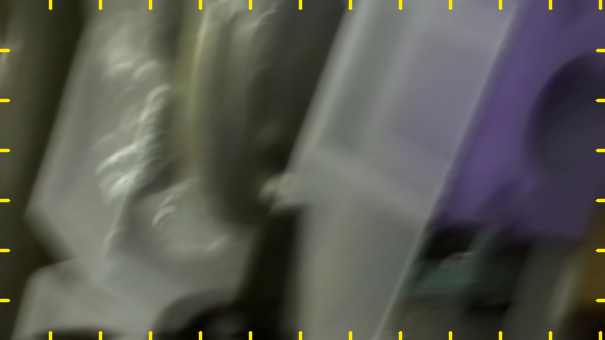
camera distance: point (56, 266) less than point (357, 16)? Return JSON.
{"answer": false}
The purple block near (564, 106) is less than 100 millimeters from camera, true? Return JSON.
{"answer": false}
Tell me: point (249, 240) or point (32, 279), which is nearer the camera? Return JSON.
{"answer": "point (249, 240)"}
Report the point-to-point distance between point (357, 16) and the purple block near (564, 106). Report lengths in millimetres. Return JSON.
{"answer_mm": 67}
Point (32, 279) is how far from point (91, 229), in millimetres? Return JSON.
{"answer_mm": 56}
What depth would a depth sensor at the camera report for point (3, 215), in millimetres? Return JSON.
{"answer_mm": 355}
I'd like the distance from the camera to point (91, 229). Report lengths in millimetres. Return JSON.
{"answer_mm": 320}
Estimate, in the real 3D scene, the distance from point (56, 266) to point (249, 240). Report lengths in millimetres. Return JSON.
{"answer_mm": 103}
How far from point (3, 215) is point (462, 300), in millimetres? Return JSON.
{"answer_mm": 190}
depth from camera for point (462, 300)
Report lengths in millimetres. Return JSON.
{"answer_mm": 337}
